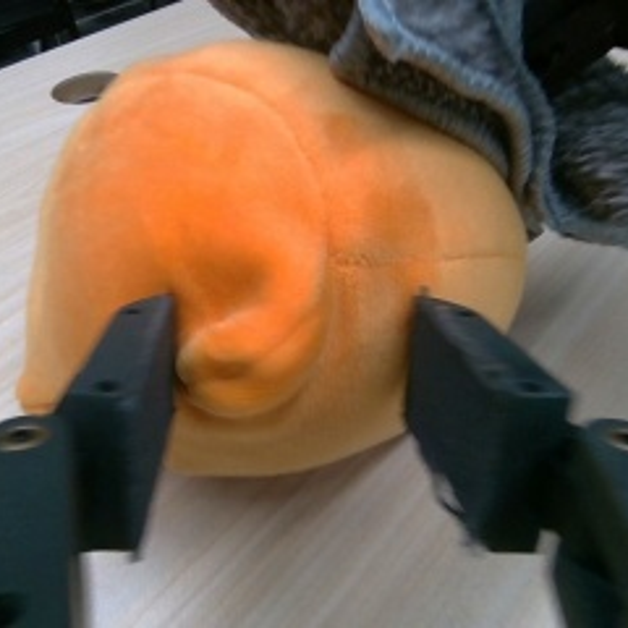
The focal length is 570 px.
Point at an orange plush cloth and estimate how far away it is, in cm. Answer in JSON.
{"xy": [255, 194], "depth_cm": 9.9}
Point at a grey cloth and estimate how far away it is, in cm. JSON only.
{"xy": [605, 150], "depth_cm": 13.2}
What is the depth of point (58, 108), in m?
0.360
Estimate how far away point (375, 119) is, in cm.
13.1
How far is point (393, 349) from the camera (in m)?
0.112
